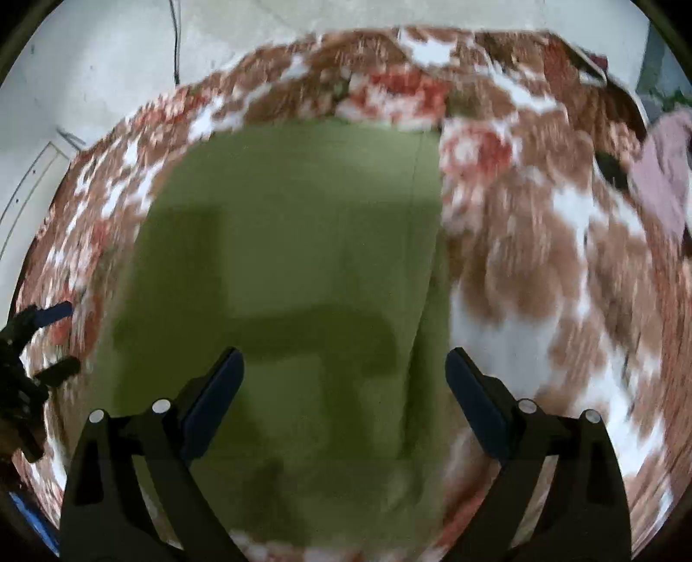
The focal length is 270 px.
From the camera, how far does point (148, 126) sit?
0.462 m

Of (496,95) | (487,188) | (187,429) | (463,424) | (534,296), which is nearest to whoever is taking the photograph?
(187,429)

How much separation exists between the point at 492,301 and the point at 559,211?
170mm

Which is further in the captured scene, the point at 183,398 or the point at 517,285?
the point at 517,285

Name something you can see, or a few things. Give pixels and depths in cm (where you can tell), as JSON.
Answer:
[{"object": "green cloth", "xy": [294, 242]}, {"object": "olive-green cloth garment", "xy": [281, 260]}, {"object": "patterned spread", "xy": [541, 260], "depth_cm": 22.3}]

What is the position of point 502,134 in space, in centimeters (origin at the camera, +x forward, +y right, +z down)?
(29.6, 22.9, -21.4)

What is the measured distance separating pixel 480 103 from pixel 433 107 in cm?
8.7

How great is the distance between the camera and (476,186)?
264 millimetres

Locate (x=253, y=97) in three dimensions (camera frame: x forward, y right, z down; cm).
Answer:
(40.8, -18.2, -36.0)

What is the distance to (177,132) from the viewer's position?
432mm

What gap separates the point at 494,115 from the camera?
31.0cm

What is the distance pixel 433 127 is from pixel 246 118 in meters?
0.325

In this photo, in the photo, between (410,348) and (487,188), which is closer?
(410,348)

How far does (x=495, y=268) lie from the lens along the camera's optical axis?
8.95 inches

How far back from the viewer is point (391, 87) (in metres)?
0.353

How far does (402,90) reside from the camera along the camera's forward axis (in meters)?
0.348

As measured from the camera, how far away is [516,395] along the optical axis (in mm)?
177

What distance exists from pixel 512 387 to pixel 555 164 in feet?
1.039
